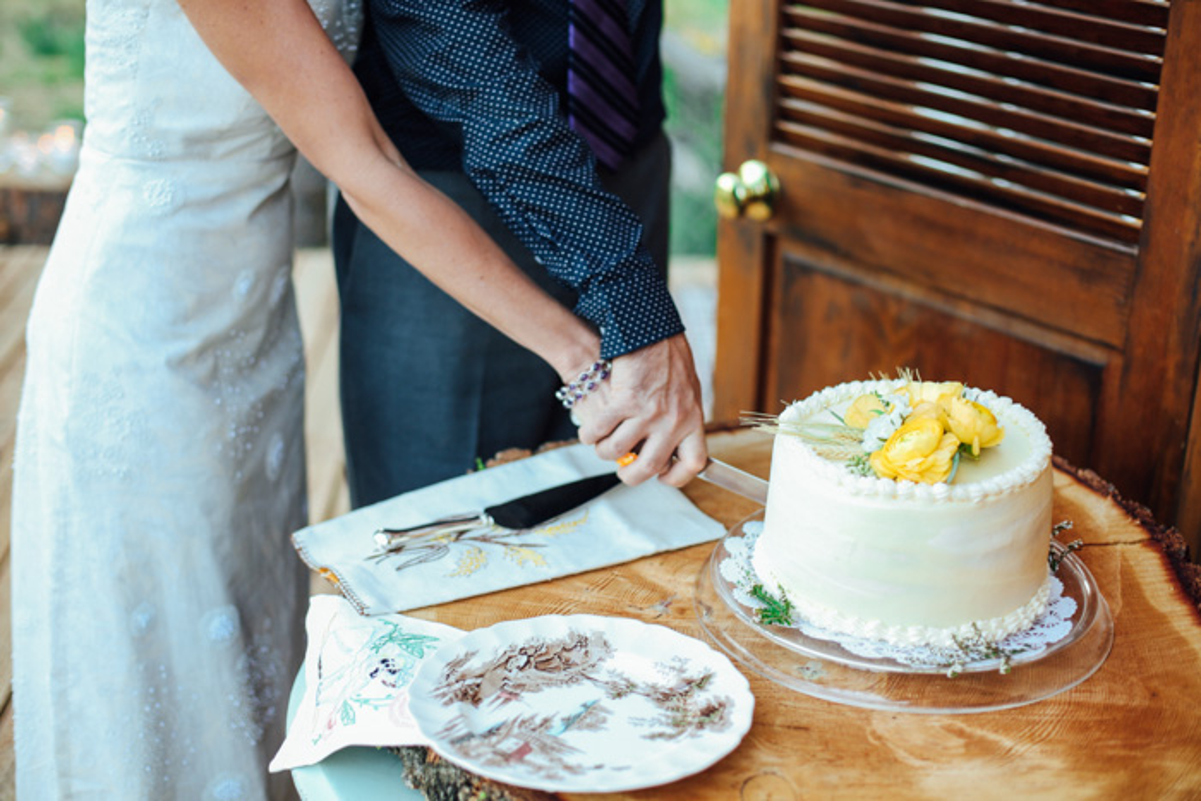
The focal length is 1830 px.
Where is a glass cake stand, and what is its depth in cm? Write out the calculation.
Position in the image: (893, 674)
Opposite edges: (707, 633), (1098, 664)
Span in pixels = √((1098 - 707)² + (664 - 633)²) = 392 px
Real span ≈ 28.6 cm
Distance from the camera = focal length × real span / span in pixels = 1830 × 28.6 / 392 = 133.5 cm
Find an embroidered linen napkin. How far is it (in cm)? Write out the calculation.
Position in the image: (498, 548)
Opposite edges: (306, 561), (714, 520)
Span in pixels = √((714 - 306)² + (561 - 520)²) = 410 px
Real span ≈ 33.7 cm
Distance from the camera = focal length × real span / span in pixels = 1830 × 33.7 / 410 = 150.4 cm
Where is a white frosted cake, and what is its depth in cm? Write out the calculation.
Position in the image: (910, 513)
Opposite edges: (769, 493), (1050, 534)
Span in pixels = √((1050 - 769)² + (534 - 493)²) = 284 px
Real span ≈ 20.4 cm
Distance from the camera = focal length × real span / span in pixels = 1830 × 20.4 / 284 = 131.5 cm
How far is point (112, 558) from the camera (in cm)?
162.1
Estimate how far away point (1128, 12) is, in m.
1.661
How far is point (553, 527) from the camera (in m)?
1.528
